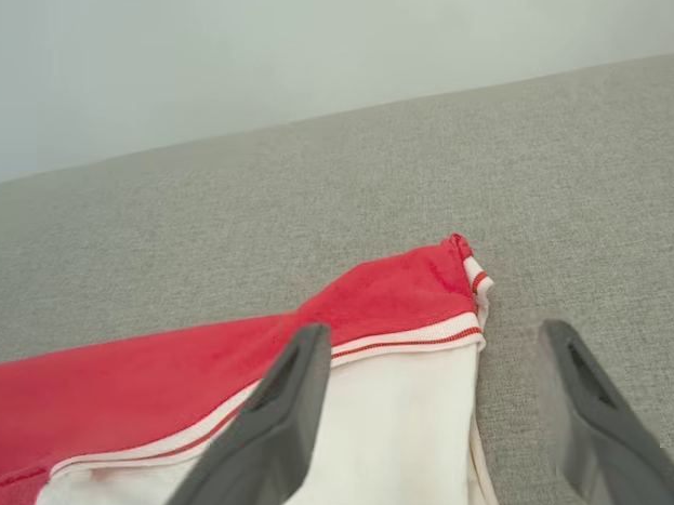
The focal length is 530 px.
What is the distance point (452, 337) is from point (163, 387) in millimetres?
132

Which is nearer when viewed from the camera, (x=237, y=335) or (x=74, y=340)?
(x=237, y=335)

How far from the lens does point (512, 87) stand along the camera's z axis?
42.8cm

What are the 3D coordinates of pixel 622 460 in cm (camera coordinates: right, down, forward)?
(4.0, 2.9, 6.7)

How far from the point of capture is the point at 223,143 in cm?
47.9

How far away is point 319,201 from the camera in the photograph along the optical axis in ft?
1.133

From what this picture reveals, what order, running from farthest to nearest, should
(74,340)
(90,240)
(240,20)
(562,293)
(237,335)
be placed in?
1. (240,20)
2. (90,240)
3. (74,340)
4. (237,335)
5. (562,293)

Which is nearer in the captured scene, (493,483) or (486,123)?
(493,483)

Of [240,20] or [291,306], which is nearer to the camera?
[291,306]

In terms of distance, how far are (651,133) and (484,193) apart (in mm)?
120

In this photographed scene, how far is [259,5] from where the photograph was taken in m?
0.597

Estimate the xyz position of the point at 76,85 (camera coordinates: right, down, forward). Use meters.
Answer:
(-0.291, -0.189, 0.683)

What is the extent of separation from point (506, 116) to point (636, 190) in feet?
0.435

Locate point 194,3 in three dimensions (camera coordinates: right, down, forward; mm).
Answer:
(-145, -259, 605)

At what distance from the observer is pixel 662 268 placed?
225 millimetres

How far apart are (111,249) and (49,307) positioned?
0.051 m

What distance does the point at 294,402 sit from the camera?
8.8 centimetres

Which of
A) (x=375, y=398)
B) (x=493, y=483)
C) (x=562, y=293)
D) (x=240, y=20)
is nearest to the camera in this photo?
(x=493, y=483)

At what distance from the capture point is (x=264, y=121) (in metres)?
0.677

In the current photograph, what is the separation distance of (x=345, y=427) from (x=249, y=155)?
0.929 feet

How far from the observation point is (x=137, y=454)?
0.222m

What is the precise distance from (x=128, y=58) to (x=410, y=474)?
1.999 feet

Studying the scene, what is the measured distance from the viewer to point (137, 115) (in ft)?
2.277
